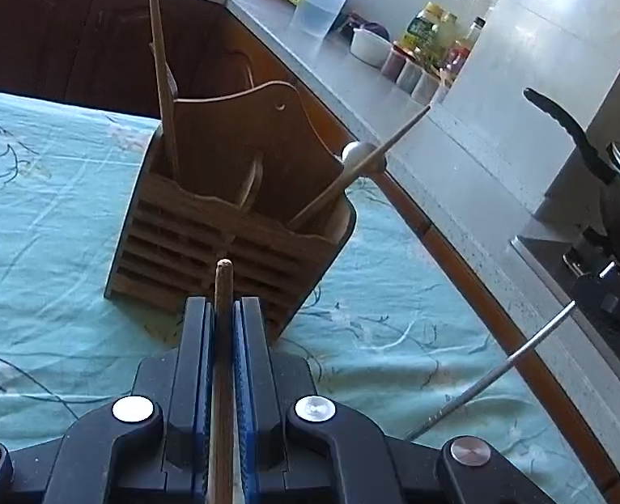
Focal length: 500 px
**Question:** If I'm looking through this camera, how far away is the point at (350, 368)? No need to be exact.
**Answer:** Close to 17in.

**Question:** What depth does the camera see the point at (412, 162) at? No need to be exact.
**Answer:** Around 31in.

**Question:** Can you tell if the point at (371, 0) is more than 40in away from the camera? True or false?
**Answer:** True.

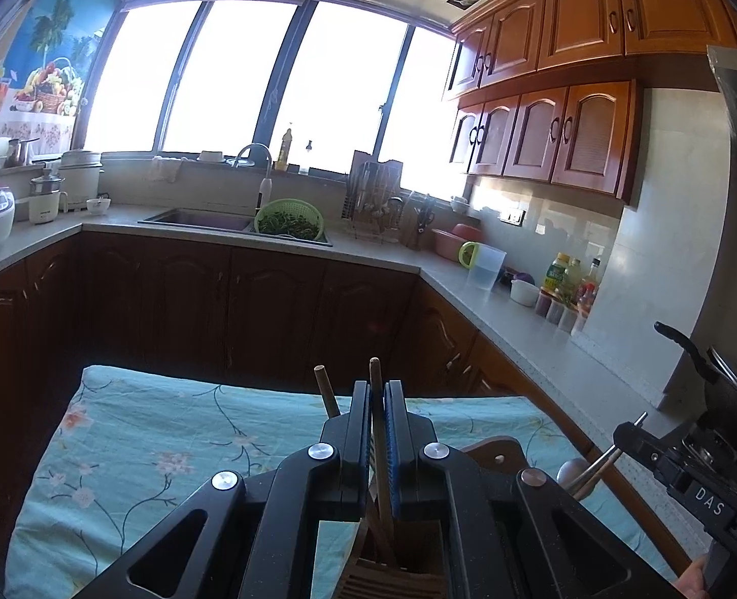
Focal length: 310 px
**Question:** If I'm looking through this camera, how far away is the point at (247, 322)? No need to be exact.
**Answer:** Close to 44in.

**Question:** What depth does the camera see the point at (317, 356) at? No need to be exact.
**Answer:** Around 49in.

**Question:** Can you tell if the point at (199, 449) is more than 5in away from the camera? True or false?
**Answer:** True.

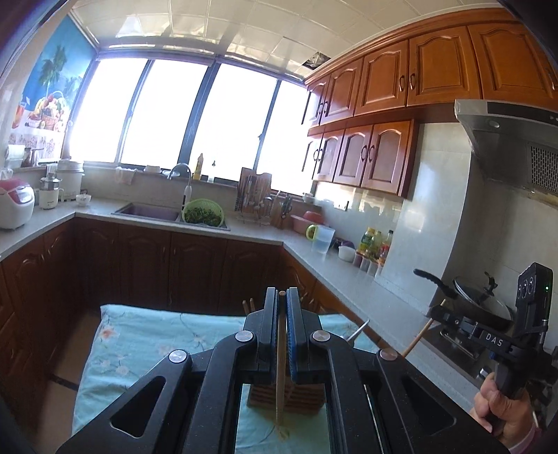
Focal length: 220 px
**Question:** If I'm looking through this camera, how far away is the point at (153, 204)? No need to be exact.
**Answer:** Close to 60in.

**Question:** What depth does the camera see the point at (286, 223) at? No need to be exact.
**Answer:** Around 74in.

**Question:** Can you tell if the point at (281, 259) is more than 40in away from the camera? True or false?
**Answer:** True.

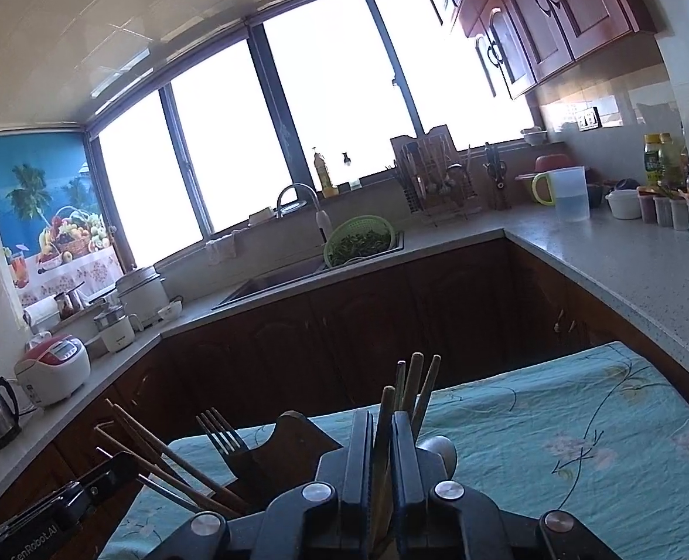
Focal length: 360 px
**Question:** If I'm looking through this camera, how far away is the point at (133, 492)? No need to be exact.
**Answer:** Close to 37in.

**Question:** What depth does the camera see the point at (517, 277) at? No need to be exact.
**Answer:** Around 43in.

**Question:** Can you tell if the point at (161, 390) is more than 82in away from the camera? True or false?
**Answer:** False.

